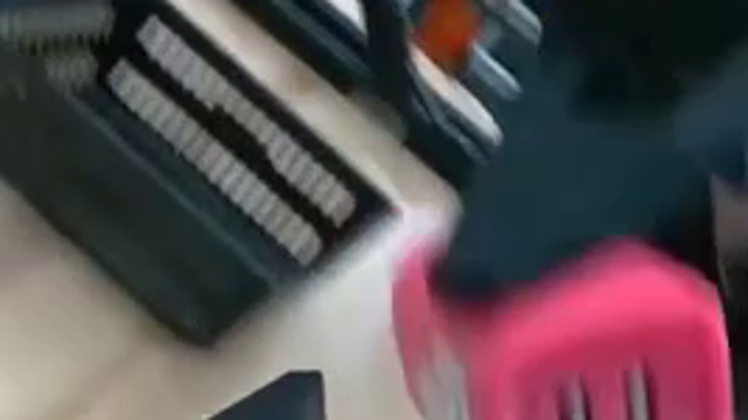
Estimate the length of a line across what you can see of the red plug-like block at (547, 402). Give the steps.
Actual span: about 3.7 cm
Edge pixels: (418, 406), (728, 397)
Apparent span = sqrt((728 - 418)^2 + (406 - 397)^2) = 310 px
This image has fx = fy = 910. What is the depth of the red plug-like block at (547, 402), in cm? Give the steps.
Distance from the camera = focal length * actual span / apparent span = 910 * 3.7 / 310 = 10.9 cm
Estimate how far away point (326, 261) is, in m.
0.341
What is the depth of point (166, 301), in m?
0.316
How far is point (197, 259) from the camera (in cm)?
30.1
